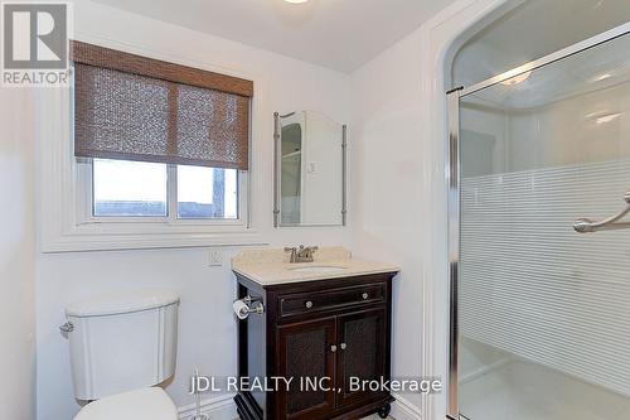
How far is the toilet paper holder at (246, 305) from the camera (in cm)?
173.3
